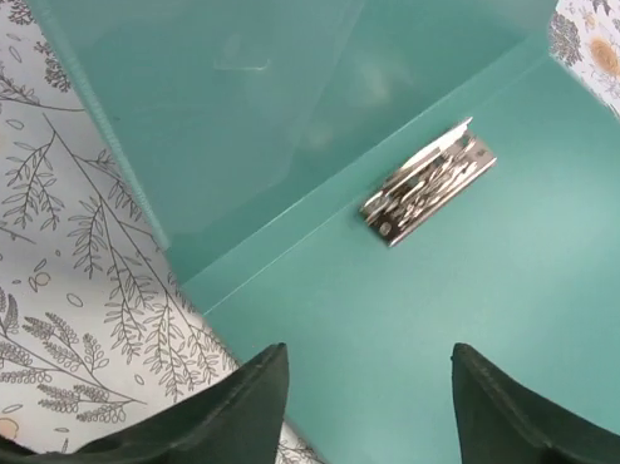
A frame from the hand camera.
**If a pan meant to centre the metal clip went the right way but far too far, which edge of the view would the metal clip drift toward, left or right?**
left

**Would turning the camera right swing it toward or away from the metal clip?**
toward

